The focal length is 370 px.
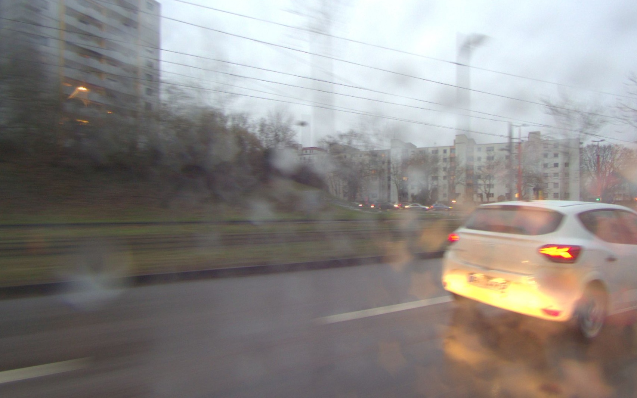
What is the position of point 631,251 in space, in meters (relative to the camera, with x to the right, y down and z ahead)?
(3.80, 0.61, 4.27)

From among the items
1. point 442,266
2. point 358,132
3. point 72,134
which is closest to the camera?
point 442,266

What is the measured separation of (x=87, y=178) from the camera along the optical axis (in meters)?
31.4

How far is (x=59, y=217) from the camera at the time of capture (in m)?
25.2

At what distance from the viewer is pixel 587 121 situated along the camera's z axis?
13333mm

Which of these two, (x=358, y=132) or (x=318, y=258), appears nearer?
(x=318, y=258)

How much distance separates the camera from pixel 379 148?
24.7 meters

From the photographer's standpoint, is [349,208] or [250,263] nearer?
[250,263]

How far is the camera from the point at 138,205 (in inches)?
1167

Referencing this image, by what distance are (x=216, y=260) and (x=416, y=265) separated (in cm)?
470

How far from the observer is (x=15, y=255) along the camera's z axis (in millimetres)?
8223

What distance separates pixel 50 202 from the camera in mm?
27060

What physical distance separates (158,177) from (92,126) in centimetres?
649

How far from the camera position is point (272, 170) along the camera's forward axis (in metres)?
45.8

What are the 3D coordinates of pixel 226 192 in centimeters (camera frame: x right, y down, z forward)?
(-880, -55, 3574)

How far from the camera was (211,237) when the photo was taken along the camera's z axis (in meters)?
12.5

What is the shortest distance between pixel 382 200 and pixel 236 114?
11012 millimetres

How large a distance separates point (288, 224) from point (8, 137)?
28.3 metres

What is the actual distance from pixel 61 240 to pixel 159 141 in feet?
86.5

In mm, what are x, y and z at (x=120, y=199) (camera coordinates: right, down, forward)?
(-15534, 78, 29817)

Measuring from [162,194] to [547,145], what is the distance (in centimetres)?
2710

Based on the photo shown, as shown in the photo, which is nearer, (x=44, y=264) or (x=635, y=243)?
(x=635, y=243)

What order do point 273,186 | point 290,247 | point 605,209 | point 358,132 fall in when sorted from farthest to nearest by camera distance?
1. point 273,186
2. point 358,132
3. point 290,247
4. point 605,209
